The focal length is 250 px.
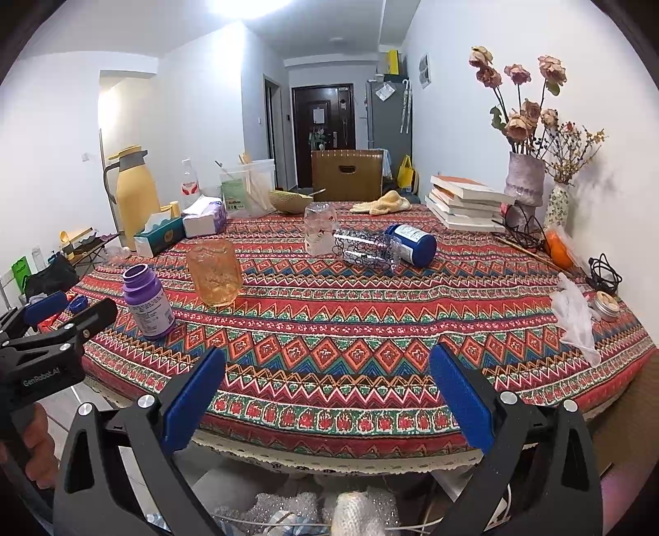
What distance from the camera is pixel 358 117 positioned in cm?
415.8

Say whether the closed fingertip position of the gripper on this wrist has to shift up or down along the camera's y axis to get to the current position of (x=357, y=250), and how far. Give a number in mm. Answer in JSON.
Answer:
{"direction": "up", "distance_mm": 75}

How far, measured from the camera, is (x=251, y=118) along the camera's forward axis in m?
2.674

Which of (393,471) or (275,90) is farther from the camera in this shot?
(275,90)

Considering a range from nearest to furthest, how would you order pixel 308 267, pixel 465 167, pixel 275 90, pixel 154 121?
pixel 308 267 < pixel 465 167 < pixel 154 121 < pixel 275 90

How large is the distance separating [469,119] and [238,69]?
2557mm

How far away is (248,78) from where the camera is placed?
7.720 ft

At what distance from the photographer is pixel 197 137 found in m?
2.502

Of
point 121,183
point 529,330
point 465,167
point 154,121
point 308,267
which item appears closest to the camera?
point 529,330

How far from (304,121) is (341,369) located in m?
5.087

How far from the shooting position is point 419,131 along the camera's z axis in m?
2.369

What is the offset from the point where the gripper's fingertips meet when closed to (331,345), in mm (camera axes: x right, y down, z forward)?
(4, 49, 164)

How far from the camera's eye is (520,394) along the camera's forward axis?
7.55 inches

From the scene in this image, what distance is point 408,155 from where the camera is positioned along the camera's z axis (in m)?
2.864

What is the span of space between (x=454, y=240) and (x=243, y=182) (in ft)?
2.000

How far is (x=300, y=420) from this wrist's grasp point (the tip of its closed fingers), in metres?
0.129

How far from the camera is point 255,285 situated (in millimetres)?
417

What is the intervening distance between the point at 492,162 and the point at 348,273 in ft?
3.557

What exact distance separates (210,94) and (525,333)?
341.6 centimetres

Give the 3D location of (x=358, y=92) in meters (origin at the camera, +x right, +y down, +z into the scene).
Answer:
(0.576, -3.416, 3.903)

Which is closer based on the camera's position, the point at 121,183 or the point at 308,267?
the point at 308,267

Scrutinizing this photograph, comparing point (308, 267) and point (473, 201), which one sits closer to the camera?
point (308, 267)

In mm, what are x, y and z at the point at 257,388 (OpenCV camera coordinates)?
(-74, 120, 239)

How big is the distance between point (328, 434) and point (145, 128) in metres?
3.985

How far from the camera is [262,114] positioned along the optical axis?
298.4cm

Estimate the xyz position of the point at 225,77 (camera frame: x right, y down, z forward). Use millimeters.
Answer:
(-1207, -2296, 2143)

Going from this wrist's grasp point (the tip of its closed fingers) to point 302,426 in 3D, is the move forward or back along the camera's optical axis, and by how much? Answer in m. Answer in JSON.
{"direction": "forward", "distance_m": 0.070}
